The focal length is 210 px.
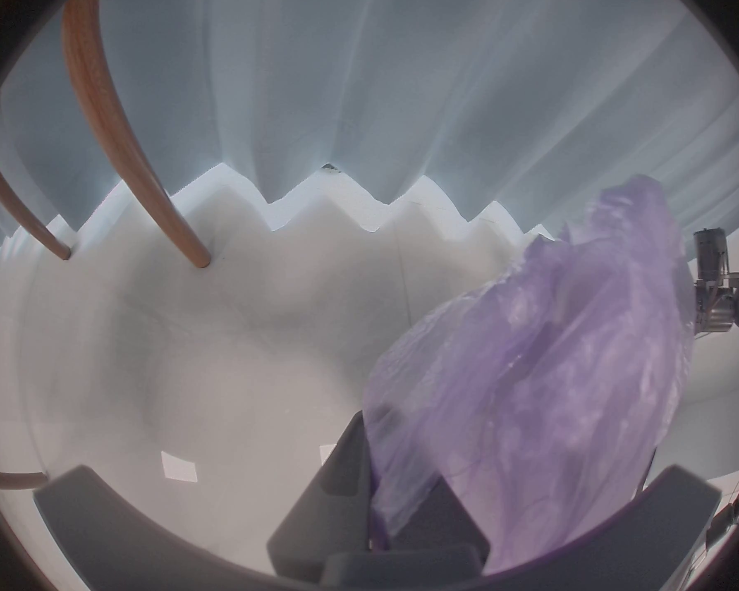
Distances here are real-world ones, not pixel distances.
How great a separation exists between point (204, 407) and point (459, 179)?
56.6cm

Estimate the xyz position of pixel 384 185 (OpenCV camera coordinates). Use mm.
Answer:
(24, -179, 323)

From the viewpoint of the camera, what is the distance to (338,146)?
0.32m

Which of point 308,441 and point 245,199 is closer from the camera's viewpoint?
point 308,441

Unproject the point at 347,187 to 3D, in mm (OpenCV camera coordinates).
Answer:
(-44, -212, 394)

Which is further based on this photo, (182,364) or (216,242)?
(216,242)

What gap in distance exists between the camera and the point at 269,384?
24.4cm

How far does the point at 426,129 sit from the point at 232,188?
33.5 centimetres

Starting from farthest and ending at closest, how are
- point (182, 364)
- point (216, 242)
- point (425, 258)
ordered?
point (425, 258), point (216, 242), point (182, 364)

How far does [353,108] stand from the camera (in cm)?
25.1

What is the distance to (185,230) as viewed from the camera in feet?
0.65

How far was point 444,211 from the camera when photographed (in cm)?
45.6

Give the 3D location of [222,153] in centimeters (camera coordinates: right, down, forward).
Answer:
(-24.9, -24.1, 27.5)

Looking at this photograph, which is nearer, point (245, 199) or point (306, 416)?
point (306, 416)

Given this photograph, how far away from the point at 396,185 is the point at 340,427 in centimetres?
36.6

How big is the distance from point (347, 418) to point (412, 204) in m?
0.42

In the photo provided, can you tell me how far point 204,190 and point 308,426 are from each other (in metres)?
0.43

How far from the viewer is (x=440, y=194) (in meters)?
0.48

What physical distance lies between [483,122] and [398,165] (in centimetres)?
18.5

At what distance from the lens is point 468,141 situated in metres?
0.32

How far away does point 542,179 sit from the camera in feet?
1.25

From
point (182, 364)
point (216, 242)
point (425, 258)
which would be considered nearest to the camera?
point (182, 364)

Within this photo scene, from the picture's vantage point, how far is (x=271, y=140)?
22.8cm
